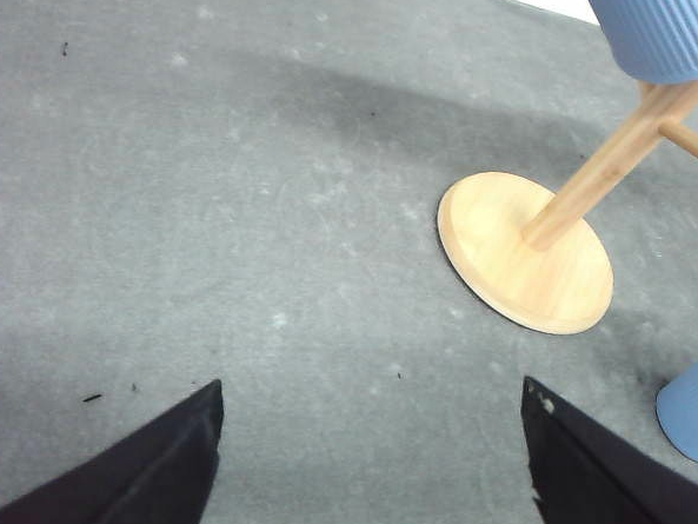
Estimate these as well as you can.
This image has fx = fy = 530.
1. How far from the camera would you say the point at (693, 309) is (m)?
0.454m
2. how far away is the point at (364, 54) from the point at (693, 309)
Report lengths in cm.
37.9cm
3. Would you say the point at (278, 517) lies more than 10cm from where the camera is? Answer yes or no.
yes
